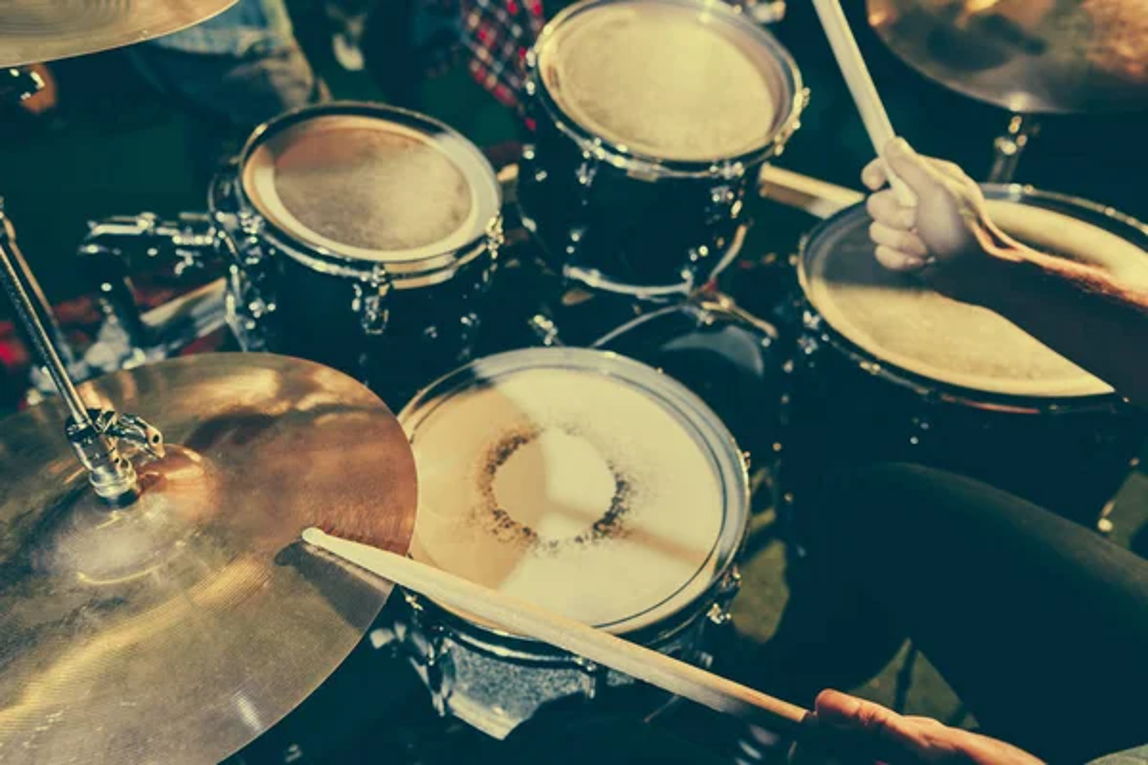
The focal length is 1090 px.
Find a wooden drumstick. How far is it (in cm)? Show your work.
Position in the image: (567, 635)
Opposite edges: (303, 532), (808, 727)
Apparent span = √((808 − 303)² + (727 − 532)²) = 541 px
True span ≈ 34.4 cm
Distance from the camera = focal length × true span ÷ apparent span = 1090 × 34.4 ÷ 541 = 69.3 cm
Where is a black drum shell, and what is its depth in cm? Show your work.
Position in the image: (953, 437)
Opposite edges: (785, 410), (1133, 463)
Apparent span = √((1133 − 785)² + (463 − 410)²) = 352 px
True span ≈ 33.4 cm
Distance from the camera = focal length × true span ÷ apparent span = 1090 × 33.4 ÷ 352 = 103.4 cm
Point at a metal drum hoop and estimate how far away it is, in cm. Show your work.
Position in the image: (655, 391)
Opposite edges: (490, 356), (735, 570)
Apparent span = √((735 − 490)² + (570 − 356)²) = 325 px
True span ≈ 29.3 cm
Distance from the camera = focal length × true span ÷ apparent span = 1090 × 29.3 ÷ 325 = 98.3 cm
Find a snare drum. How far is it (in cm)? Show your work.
Position in the image: (569, 521)
Opposite edges: (462, 716), (649, 368)
Apparent span = √((649 − 462)² + (716 − 368)²) = 395 px
True span ≈ 33.4 cm
Distance from the camera = focal length × true span ÷ apparent span = 1090 × 33.4 ÷ 395 = 92.2 cm
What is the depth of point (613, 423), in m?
0.99
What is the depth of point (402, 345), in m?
1.07
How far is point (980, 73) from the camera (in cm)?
108.1
